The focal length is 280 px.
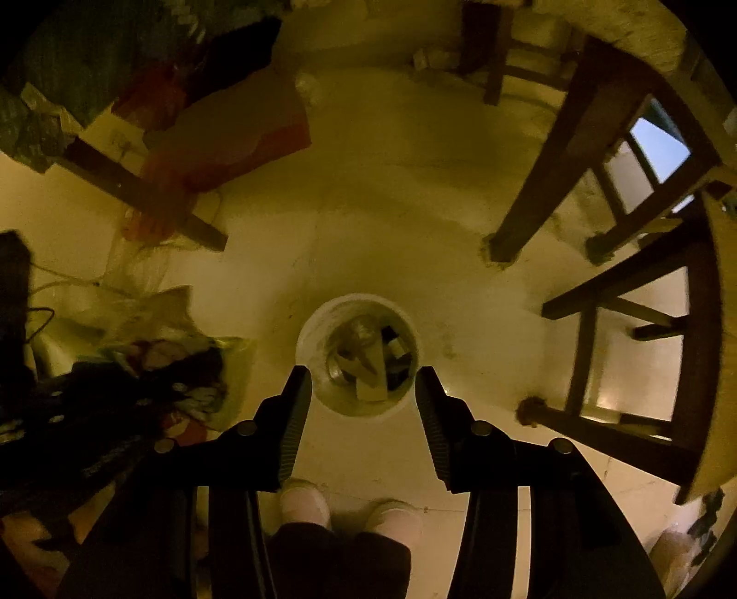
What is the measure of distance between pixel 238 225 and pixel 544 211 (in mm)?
685

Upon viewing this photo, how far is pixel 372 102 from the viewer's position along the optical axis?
684 millimetres

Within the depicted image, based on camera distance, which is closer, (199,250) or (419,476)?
(419,476)

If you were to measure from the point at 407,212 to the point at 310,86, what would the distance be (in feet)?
1.87

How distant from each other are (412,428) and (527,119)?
88.5 cm

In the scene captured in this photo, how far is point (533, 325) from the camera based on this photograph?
0.51m

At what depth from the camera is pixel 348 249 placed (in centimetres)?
60.7

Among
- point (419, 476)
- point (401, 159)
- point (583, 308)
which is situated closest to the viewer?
point (583, 308)

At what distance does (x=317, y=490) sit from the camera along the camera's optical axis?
52.0 cm

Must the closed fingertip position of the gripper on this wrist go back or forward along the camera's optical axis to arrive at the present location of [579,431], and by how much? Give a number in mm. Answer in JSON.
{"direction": "forward", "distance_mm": 141}

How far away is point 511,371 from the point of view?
1.637 ft

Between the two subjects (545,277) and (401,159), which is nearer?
(545,277)

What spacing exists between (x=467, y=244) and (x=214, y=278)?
2.015ft

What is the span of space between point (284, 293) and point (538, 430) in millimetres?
633

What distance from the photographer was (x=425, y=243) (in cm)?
57.8

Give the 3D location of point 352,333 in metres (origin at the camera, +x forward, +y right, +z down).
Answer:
(0.490, -0.014, 0.051)

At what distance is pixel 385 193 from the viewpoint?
2.021 ft

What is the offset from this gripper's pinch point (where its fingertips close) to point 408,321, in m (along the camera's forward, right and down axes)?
(0.264, 0.067, -0.013)

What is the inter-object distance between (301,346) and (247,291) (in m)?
0.32

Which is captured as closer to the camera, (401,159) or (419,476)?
(419,476)

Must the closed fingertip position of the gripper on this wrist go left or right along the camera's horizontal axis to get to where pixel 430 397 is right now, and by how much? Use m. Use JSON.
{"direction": "right", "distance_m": 0.024}

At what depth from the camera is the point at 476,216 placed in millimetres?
569

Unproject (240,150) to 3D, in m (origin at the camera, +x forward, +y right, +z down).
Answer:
(0.578, -0.294, -0.379)

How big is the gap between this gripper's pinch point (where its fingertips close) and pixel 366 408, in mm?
332

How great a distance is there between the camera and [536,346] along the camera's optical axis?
0.50 metres

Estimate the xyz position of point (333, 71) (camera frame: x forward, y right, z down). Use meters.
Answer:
(0.750, -0.096, -0.827)

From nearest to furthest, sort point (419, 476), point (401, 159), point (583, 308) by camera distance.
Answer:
point (583, 308)
point (419, 476)
point (401, 159)
